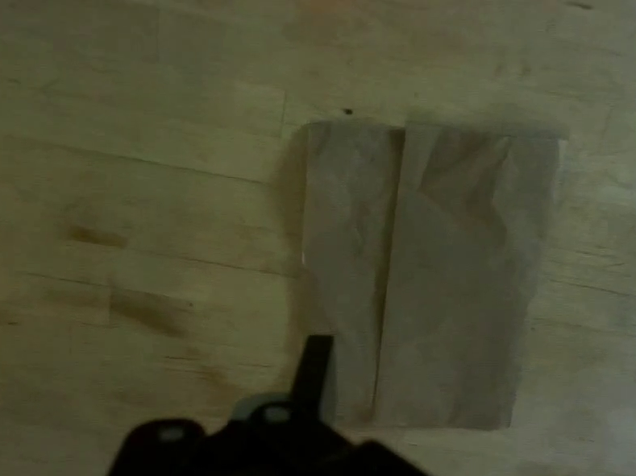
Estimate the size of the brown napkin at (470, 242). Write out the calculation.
Real size ≈ 16.7 cm
Edges: (449, 425), (484, 132)
Apparent size = √((484 − 449)² + (425 − 132)²) = 295 px
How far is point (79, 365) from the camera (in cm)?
33.0
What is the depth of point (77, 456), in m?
0.351
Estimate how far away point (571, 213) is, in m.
0.309
